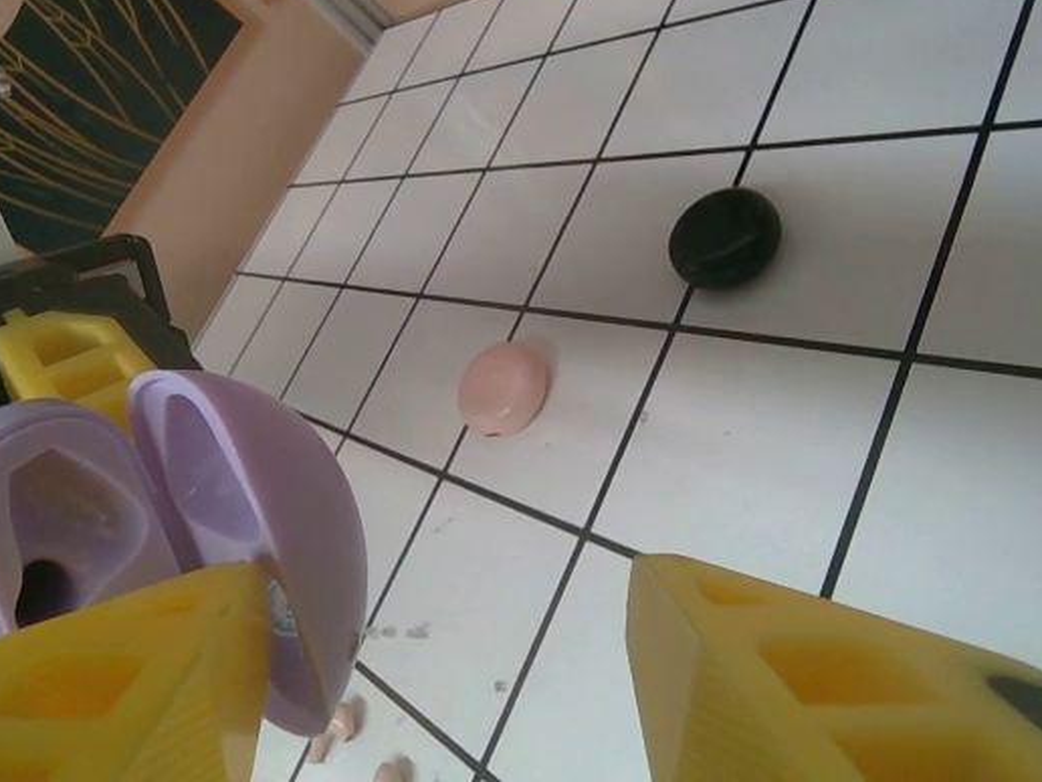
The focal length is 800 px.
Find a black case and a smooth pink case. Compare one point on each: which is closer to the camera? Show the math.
Black case: at (725, 239), depth ≈ 33.9 cm
Smooth pink case: at (503, 388), depth ≈ 39.0 cm
Comparison: 33.9 < 39.0
Closer: black case
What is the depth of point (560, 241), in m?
0.45
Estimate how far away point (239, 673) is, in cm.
8.2
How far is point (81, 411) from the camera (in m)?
0.10
